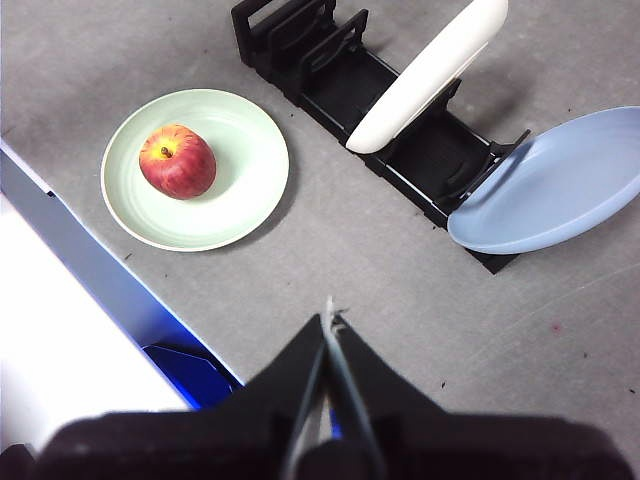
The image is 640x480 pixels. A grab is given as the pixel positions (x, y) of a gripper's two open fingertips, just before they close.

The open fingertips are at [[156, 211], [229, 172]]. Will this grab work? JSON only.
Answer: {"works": false, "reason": "slips"}

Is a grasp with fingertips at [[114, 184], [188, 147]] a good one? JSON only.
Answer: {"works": false, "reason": "finger_hits_object"}

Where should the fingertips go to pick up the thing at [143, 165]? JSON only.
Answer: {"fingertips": [[139, 184], [219, 147]]}

